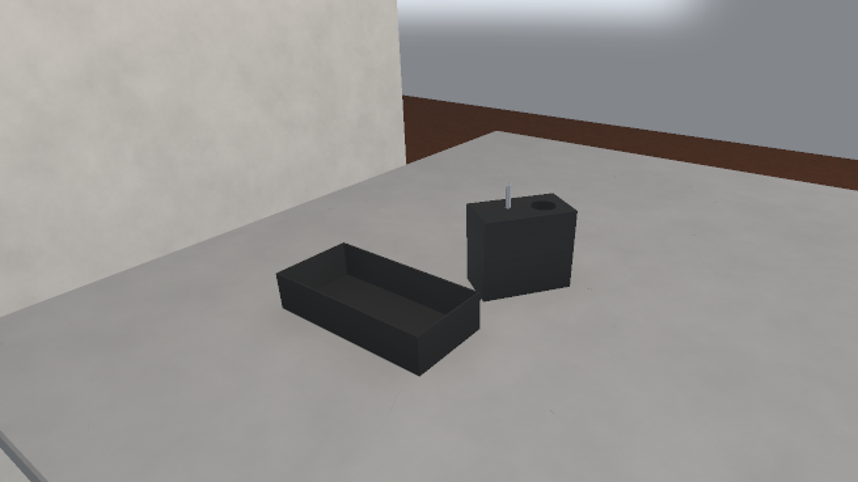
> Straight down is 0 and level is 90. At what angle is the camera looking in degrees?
65
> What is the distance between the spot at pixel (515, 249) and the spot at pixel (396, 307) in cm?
12
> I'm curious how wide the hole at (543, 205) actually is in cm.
2
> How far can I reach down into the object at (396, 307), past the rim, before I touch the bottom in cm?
3
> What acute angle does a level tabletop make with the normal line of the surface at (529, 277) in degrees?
0
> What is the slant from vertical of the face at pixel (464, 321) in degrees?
0
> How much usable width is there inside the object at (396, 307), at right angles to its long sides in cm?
7
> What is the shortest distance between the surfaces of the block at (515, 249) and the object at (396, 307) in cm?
4
